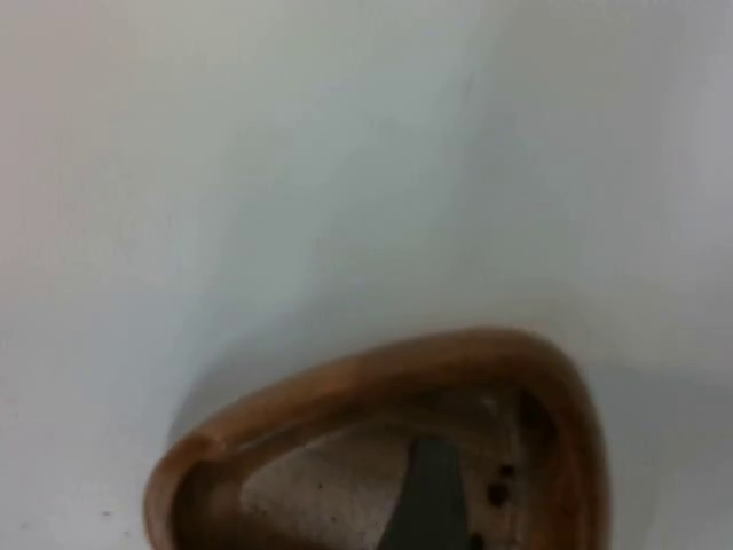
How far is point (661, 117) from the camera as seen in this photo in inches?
6.25

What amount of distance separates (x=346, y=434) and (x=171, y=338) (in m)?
0.046

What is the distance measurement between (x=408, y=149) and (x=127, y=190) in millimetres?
65

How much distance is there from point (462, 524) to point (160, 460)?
0.095 m

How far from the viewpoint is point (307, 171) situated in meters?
0.160

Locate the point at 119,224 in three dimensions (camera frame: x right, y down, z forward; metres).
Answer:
(-0.056, -0.016, 0.161)

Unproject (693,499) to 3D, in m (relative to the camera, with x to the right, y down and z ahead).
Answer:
(0.075, 0.047, 0.161)

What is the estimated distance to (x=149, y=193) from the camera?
16.1 centimetres

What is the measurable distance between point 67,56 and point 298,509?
0.379ft

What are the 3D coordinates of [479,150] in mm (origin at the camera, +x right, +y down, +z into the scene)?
(26, -33, 159)

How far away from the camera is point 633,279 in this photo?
16.0cm

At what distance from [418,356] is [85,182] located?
0.281 feet

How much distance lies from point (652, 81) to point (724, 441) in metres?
0.083

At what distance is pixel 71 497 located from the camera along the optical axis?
163 mm

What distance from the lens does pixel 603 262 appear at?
160 mm

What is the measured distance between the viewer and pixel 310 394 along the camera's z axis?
15.6 centimetres

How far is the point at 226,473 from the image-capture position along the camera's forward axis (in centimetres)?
15.8

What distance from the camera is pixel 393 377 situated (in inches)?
6.13
